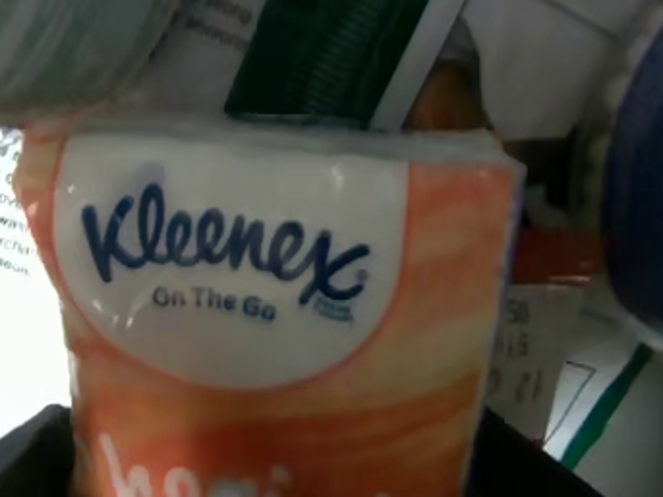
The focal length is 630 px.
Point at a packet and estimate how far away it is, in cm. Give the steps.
Location: (277, 260)
Endpoints: (66, 340), (491, 340)
Size in pixels = 491 - 66 = 425 px
Actual size ≈ 4.7 cm
Distance from the camera = focal length × actual size / size in pixels = 630 × 4.7 / 425 = 7.0 cm
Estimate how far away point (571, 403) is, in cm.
11.0
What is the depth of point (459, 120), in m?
0.09
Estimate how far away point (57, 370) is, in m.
0.11
